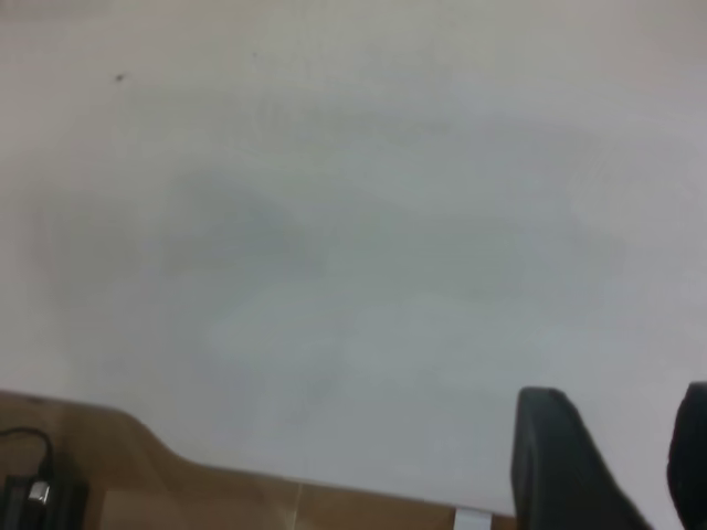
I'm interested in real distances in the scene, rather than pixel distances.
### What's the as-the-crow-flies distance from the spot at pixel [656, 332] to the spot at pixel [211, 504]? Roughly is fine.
108cm

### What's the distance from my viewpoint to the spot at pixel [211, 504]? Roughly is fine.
132cm

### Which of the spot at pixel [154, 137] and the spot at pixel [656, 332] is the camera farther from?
The spot at pixel [154, 137]

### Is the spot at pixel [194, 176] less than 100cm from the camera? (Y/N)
Y

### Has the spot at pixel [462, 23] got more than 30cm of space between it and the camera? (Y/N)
Y

